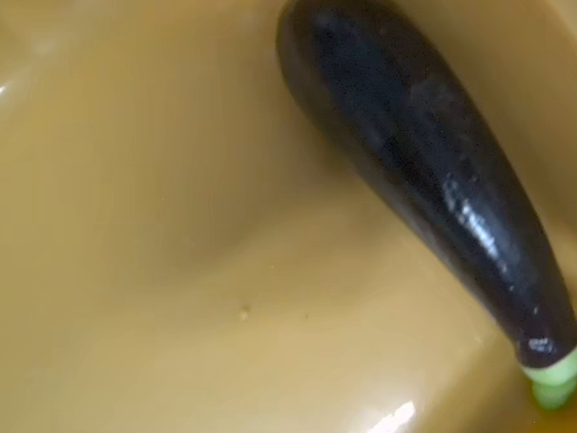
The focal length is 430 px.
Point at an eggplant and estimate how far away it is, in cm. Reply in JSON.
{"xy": [371, 80], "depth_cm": 12.1}
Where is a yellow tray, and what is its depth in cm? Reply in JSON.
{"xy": [75, 269], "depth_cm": 14.3}
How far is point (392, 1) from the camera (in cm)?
12.8
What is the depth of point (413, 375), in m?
0.168
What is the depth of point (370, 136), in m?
0.126
